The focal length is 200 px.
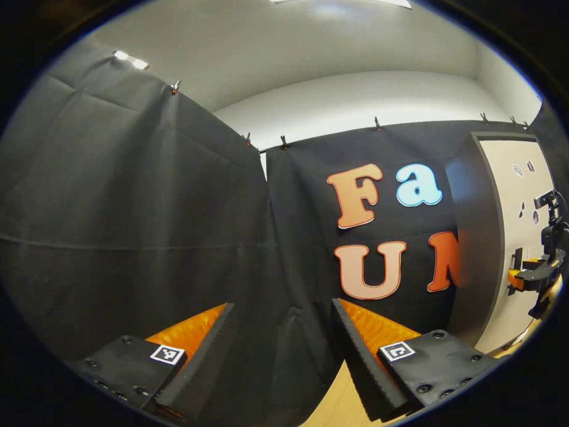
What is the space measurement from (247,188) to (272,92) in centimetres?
211.6

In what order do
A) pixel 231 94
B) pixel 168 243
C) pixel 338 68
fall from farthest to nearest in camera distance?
pixel 231 94
pixel 338 68
pixel 168 243

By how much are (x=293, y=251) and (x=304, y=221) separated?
0.188m

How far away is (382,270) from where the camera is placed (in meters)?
0.819

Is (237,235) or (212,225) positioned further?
(237,235)

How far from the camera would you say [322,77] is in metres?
1.862

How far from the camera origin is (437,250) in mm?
694

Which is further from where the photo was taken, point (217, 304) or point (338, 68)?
point (338, 68)

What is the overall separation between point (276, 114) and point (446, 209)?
2.060 meters

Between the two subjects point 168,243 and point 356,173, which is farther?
point 356,173

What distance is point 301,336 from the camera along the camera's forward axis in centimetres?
84.3

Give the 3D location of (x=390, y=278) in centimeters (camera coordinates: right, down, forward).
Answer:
(50.0, 34.6, 79.1)

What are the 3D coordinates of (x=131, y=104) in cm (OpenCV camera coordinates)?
(-41.8, -34.5, 33.7)

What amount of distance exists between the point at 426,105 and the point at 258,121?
6.263 ft

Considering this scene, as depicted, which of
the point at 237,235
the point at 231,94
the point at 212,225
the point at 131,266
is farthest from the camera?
the point at 231,94

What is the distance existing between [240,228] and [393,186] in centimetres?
75.5

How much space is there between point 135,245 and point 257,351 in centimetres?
64.4

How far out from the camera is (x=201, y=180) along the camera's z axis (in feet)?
1.984

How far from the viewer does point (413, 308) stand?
0.696 m

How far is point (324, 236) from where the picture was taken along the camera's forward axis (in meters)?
0.987

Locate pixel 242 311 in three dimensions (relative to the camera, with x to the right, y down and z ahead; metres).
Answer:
(-0.152, 0.410, 0.632)

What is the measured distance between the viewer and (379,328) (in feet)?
0.305

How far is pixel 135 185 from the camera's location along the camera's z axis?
14.72 inches
